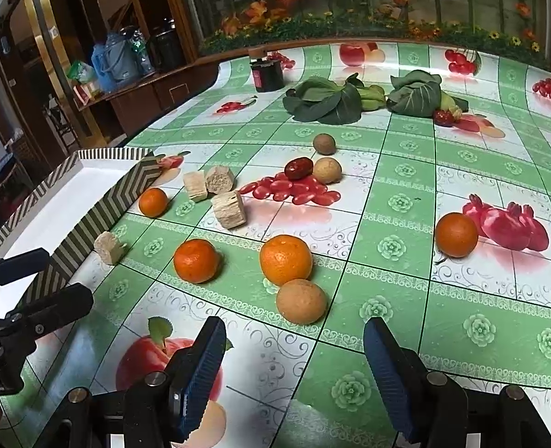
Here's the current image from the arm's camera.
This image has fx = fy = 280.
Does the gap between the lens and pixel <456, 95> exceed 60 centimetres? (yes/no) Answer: No
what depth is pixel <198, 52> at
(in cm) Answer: 127.5 centimetres
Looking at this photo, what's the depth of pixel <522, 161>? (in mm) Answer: 228 millimetres
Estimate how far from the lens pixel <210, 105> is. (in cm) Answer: 50.7 centimetres
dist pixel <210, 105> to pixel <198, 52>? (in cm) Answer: 107.1 centimetres
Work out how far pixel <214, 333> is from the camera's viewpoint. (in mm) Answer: 93 millimetres
